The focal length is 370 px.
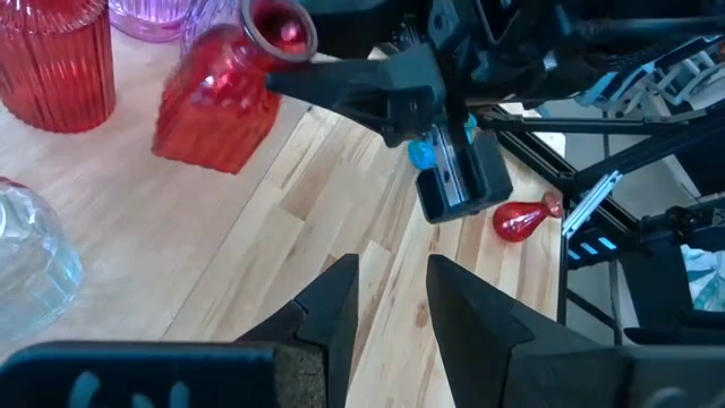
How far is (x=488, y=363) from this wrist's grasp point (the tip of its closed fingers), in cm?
4.4

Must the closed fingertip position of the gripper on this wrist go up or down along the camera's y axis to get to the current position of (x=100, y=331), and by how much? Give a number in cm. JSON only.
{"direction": "down", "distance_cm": 5.1}

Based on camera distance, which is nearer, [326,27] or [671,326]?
[326,27]

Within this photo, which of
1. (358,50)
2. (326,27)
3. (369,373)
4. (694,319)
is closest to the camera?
(326,27)

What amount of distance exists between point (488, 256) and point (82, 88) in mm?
548

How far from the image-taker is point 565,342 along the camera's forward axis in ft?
0.196

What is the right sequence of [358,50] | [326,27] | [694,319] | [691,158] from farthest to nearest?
[691,158], [694,319], [358,50], [326,27]

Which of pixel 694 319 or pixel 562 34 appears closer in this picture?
pixel 562 34

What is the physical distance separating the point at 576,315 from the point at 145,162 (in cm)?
229.8

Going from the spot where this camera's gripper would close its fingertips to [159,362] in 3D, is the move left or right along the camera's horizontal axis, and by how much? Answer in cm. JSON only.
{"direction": "left", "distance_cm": 3.0}

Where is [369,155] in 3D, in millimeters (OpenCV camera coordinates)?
(7, -77, 551)

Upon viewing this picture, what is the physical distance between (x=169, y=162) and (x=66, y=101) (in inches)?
2.60

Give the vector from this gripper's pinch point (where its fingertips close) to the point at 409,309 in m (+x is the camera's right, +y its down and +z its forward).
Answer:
(0.048, 0.116, 0.371)

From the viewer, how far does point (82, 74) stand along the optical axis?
7.98 inches

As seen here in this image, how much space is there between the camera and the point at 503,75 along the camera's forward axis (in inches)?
7.40

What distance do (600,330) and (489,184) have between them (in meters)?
2.419

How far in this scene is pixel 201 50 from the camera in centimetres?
17.2

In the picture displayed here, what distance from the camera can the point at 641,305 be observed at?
86.97 inches

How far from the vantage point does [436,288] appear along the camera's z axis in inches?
3.80

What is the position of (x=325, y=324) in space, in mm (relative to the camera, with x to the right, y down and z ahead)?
(-7, 21, 64)

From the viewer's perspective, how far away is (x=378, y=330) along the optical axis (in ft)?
1.473

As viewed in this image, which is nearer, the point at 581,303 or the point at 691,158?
the point at 581,303

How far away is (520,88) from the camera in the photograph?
0.207 metres

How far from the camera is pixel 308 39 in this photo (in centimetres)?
16.4

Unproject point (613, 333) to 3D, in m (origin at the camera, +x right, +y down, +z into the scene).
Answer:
(1.447, 0.737, 2.114)

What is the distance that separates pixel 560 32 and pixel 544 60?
0.095ft

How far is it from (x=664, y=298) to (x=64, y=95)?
108.67 inches
